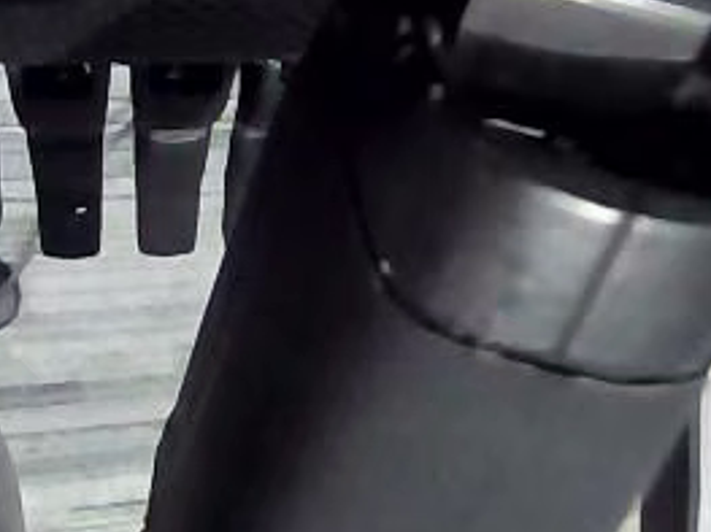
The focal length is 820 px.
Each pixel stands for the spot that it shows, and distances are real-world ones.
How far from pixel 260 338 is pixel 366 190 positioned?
0.044 ft

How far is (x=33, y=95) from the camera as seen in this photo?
0.419 ft

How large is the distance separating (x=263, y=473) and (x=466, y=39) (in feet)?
0.104

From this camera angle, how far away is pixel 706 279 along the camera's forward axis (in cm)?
5.3

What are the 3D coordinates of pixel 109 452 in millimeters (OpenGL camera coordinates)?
(-197, -151, -636)

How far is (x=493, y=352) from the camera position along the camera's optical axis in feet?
0.166

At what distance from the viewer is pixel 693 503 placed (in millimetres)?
857

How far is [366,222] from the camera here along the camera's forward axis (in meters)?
0.050

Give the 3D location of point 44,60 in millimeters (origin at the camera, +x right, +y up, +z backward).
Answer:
(-29, 20, -75)

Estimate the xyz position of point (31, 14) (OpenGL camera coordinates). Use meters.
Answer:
(-0.026, 0.020, -0.064)

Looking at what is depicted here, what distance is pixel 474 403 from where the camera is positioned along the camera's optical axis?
2.07 inches

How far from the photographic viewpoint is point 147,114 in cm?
13.2

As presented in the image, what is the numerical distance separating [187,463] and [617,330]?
33 millimetres

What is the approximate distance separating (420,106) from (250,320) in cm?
1.9

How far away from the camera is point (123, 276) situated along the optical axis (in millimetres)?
626

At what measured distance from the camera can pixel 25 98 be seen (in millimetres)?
128
